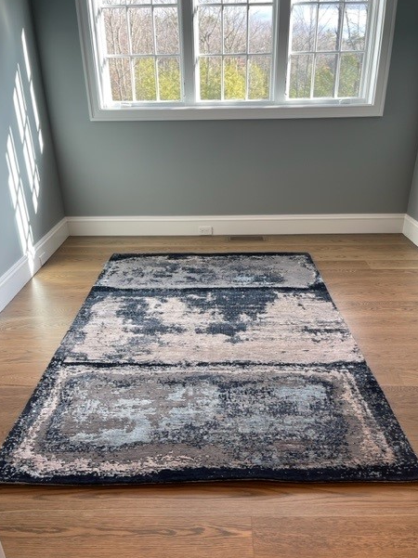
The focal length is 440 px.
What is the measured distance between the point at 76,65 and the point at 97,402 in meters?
2.54

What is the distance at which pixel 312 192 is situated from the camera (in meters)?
3.52

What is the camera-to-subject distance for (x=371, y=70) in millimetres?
3195

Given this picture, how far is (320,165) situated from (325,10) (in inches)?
42.3

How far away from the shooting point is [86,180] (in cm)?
351

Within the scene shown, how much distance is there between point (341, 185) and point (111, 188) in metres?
1.85

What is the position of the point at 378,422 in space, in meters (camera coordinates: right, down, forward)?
(0.64, 0.55, 1.65)

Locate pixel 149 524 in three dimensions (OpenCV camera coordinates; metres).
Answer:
(-0.18, 0.74, 1.32)

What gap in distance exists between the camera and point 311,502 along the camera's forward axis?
4.48 feet

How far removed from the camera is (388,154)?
11.1 feet

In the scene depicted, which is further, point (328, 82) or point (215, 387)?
point (328, 82)

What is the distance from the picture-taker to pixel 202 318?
2.41 meters

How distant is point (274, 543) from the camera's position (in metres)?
1.26

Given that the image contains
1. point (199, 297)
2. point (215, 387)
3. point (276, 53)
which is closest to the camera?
point (215, 387)

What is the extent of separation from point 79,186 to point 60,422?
2323 millimetres

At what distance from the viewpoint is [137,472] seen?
146 cm

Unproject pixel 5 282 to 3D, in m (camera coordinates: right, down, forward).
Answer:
(-1.21, 0.02, 2.61)

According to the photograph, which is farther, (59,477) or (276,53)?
(276,53)

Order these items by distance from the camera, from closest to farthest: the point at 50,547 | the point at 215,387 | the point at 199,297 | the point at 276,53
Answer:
1. the point at 50,547
2. the point at 215,387
3. the point at 199,297
4. the point at 276,53

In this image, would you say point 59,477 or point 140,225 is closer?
point 59,477

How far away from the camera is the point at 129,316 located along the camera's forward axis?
246cm

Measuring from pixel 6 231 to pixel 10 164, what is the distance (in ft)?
1.42

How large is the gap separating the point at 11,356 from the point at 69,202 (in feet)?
5.90
